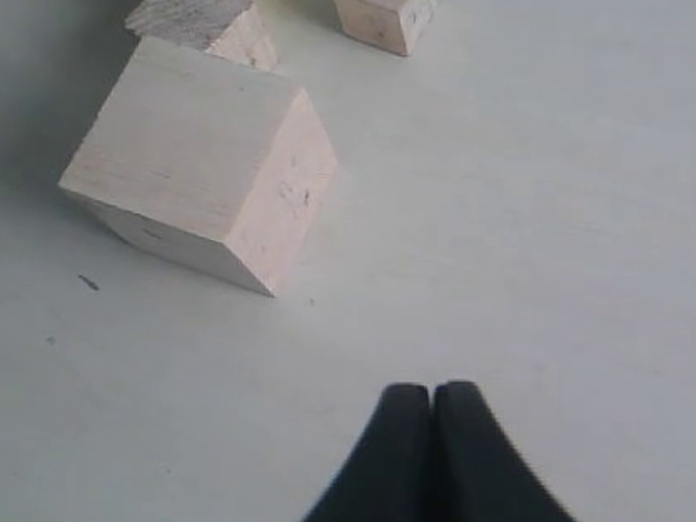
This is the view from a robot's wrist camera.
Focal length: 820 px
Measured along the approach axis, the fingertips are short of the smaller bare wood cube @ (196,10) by 31.4 centimetres.
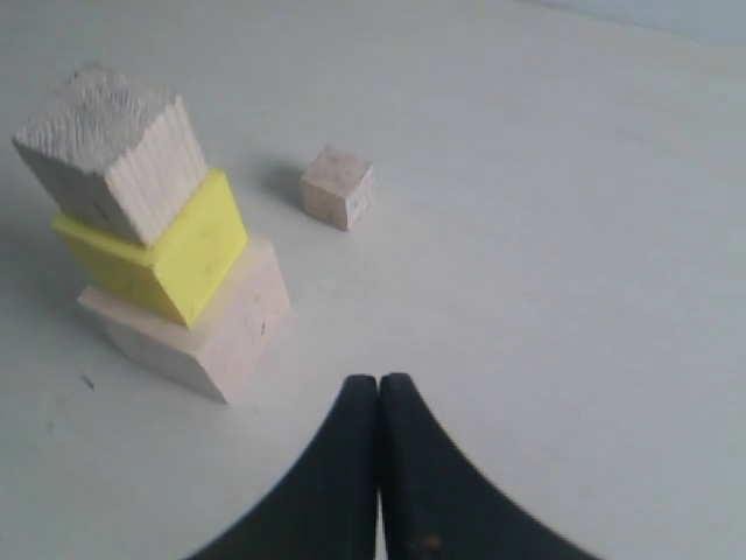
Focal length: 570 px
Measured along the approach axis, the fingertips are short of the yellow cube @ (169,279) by 15.7 centimetres.
